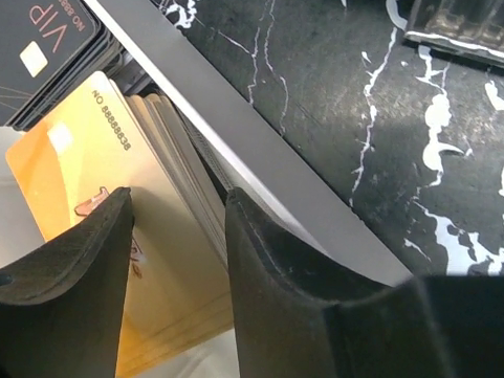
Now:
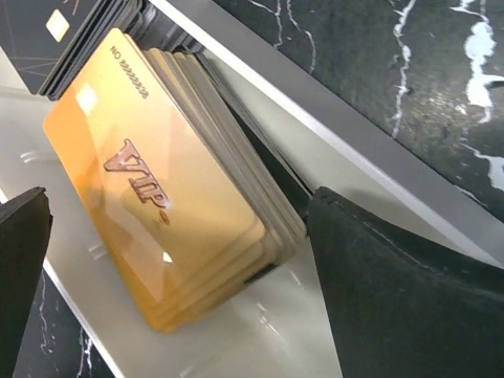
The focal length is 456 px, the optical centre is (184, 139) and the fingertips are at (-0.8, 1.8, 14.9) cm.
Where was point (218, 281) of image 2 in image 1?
[185, 339]
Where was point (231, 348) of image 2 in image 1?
out of view
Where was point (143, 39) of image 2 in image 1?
[117, 76]
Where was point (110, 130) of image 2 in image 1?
[84, 174]
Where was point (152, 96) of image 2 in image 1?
[134, 149]
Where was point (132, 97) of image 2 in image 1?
[112, 146]
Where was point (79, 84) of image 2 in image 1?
[52, 120]
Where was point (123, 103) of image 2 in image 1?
[101, 149]
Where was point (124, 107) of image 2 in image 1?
[102, 154]
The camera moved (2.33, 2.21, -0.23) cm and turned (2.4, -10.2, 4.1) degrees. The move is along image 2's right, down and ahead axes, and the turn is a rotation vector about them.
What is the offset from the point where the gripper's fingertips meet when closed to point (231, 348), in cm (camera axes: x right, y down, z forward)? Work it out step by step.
Same point in image 1: out of view, so can't triangulate
Depth by eye: about 17.4 cm
Right of the camera = (x - centre x) * depth / focal length = (231 - 184) * 17.4 / 456 = 1.8 cm
Down from the camera = (y - centre y) * depth / focal length = (348 - 139) * 17.4 / 456 = 8.0 cm
Offset = (right, down, depth) - fingertips = (1.8, 8.0, 17.4) - (-0.8, 1.8, 14.9) = (2.6, 6.2, 2.5) cm
If I closed now, would that point be between the fingertips? no
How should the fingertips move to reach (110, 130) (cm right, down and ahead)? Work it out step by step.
Same point in image 1: (84, 174)
Lens distortion: small
With the camera's turn undone = (84, 174) rotated by (-2.4, 10.2, -4.1) degrees = (170, 196)
Disparity in y = 196 - 130 = 66 px
Pixels from centre = 196 - 139 = 57 px
Depth = (focal length * move down - pixels from centre * move ahead) / disparity = (456 * 2.21 - 57 * (-0.23)) / 66 = (1007.76 - (-13.11)) / 66 = 1020.87 / 66 = 15.5 cm
Right of the camera = (x - centre x) * depth / focal length = (110 - 184) * 15.5 / 456 = -2.5 cm
Down from the camera = (y - centre y) * depth / focal length = (130 - 139) * 15.5 / 456 = -0.3 cm
Offset = (right, down, depth) - fingertips = (-2.5, -0.3, 15.5) - (-0.8, 1.8, 14.9) = (-1.7, -2.1, 0.6) cm
If I closed now, would that point be between the fingertips? no
